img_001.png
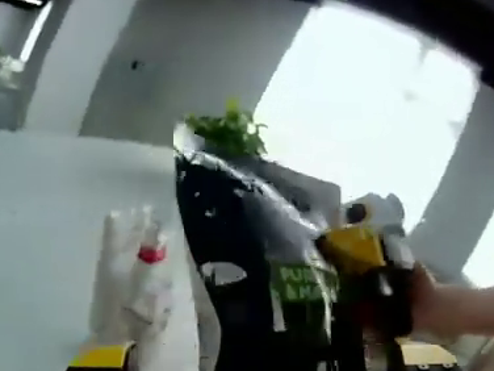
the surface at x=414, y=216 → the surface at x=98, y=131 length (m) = 3.45
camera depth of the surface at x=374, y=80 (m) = 2.24
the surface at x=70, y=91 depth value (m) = 2.25
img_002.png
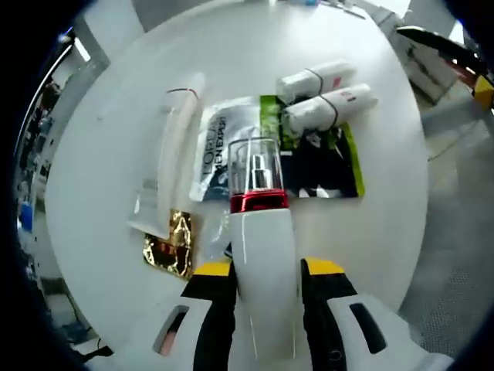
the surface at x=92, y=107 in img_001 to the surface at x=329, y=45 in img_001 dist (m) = 2.66
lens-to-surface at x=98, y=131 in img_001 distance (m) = 2.94
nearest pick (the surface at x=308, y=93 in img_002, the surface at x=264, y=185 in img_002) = surface at x=264, y=185 in img_002
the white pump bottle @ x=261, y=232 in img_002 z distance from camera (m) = 0.09
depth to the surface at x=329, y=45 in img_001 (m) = 2.37
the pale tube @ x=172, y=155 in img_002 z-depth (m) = 0.14
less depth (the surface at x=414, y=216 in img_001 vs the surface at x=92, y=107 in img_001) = surface at x=414, y=216 in img_001
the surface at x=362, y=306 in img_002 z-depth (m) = 0.05
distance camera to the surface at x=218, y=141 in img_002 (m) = 0.15
